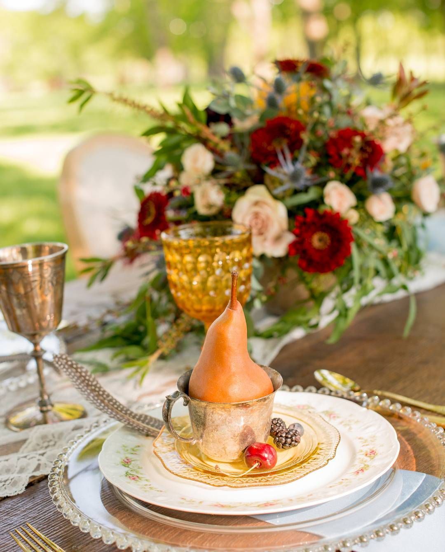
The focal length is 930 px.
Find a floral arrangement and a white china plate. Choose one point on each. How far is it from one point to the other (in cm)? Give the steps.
Floral arrangement: at (283, 191), depth ≈ 119.7 cm
White china plate: at (304, 492), depth ≈ 69.1 cm
Difference across the image ≈ 27.1 cm
Depth difference = 119.7 - 69.1 = 50.6 cm
Total distance = √(difference across the image² + depth difference²) = √(27.1² + 50.6²) = 57.4 cm
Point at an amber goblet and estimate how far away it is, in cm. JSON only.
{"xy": [207, 266], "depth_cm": 101.6}
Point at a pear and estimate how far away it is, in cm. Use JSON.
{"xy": [228, 360], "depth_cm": 74.7}
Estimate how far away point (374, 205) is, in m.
1.186
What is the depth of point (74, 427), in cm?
92.8
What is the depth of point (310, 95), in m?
1.258
